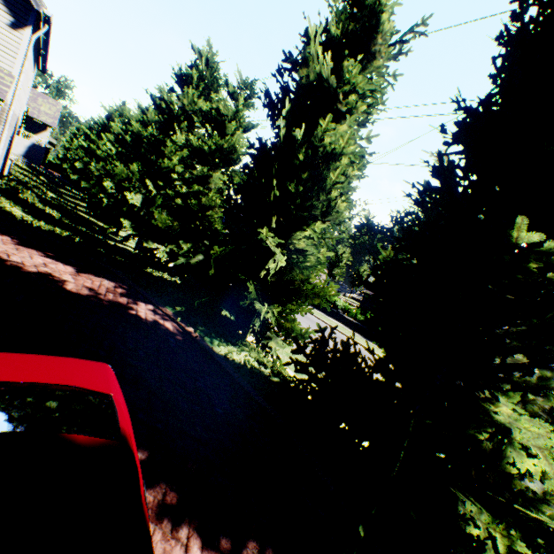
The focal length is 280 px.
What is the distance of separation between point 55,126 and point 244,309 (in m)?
56.0

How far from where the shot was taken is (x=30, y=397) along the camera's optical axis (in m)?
1.86

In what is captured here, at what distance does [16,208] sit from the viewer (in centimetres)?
1127

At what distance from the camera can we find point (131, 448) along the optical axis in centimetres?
173

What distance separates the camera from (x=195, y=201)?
11647 mm

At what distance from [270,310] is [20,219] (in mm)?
9487

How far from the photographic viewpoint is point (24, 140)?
4335 cm

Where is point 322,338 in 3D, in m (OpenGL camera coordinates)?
(0.99, -1.34, -6.12)

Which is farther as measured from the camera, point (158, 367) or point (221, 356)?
point (221, 356)

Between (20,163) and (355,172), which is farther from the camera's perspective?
(20,163)

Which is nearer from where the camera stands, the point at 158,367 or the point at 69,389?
the point at 69,389

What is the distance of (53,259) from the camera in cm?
682

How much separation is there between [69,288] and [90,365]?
4137mm

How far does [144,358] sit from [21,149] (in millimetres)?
57134

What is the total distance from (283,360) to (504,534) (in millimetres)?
8661

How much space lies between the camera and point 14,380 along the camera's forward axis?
2.07 m

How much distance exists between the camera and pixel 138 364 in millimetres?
4699

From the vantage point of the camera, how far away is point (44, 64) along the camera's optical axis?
15.7 m

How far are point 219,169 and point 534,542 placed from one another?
42.5 feet

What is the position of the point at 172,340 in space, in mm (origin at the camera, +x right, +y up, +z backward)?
(-2177, -1323, -5872)

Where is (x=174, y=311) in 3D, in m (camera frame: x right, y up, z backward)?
(-2.52, -0.85, -6.99)

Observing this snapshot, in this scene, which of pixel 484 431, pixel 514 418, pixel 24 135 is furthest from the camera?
pixel 24 135

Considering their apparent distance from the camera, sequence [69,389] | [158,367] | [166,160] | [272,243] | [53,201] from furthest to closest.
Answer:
1. [53,201]
2. [166,160]
3. [272,243]
4. [158,367]
5. [69,389]
